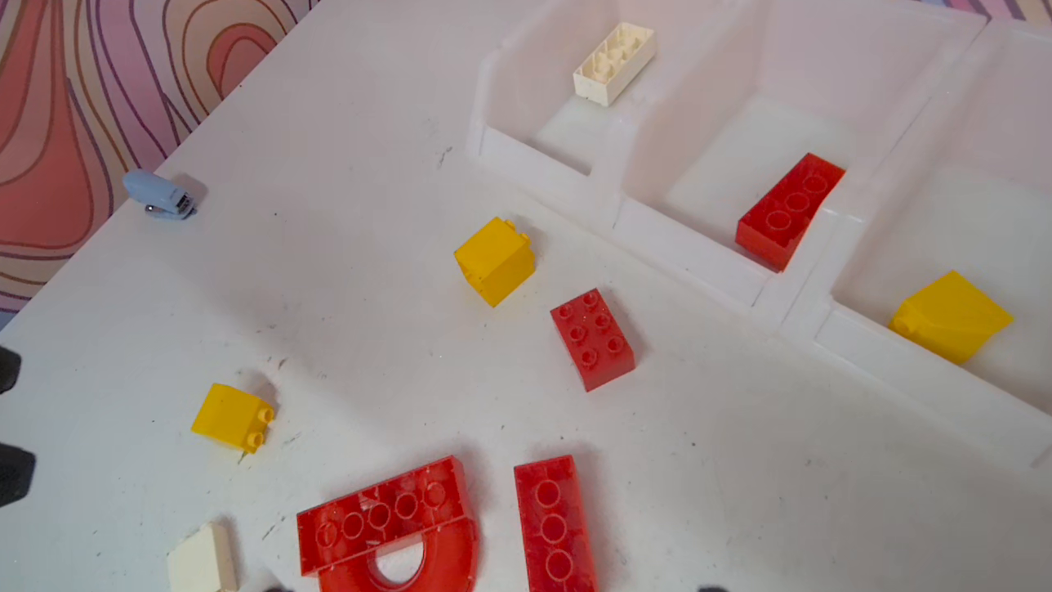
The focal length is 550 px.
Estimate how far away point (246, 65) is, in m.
0.683
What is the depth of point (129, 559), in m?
0.359
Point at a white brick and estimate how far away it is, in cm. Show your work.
Pixel: (612, 64)
Endpoints: (584, 98), (645, 27)
Apparent size = √((645 − 584)² + (98 − 27)²) = 94 px
True size ≈ 7.6 cm
Depth = focal length × true size / apparent size = 550 × 7.6 / 94 = 44.5 cm
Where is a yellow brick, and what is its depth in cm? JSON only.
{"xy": [951, 316], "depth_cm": 26.0}
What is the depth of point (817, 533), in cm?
26.3
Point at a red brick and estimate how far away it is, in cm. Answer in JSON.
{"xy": [789, 212], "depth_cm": 32.3}
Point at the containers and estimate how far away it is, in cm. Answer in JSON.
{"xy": [666, 235], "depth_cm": 31.8}
